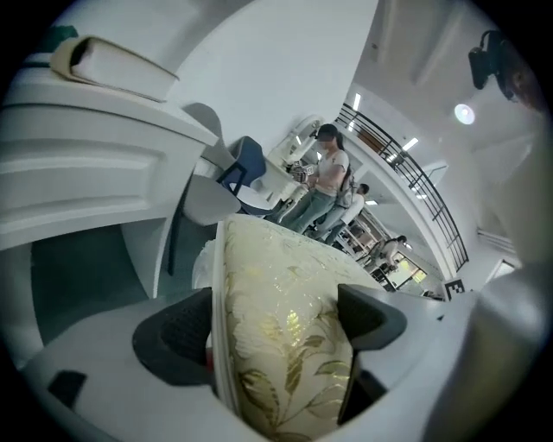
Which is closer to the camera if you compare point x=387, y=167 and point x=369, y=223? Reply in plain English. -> Of point x=387, y=167 and point x=369, y=223, the one in front from the camera's view is point x=387, y=167.
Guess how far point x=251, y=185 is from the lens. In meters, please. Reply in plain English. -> The distance from the camera to point x=251, y=185 is 1.30 meters.
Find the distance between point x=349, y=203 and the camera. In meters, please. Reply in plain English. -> From the lens, point x=349, y=203 is about 1.28 meters away.
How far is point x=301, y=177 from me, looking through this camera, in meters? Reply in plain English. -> In this image, the depth of point x=301, y=177 is roughly 1.12 meters.
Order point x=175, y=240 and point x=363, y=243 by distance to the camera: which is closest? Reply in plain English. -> Between point x=363, y=243 and point x=175, y=240, the nearer to the camera turns out to be point x=175, y=240.
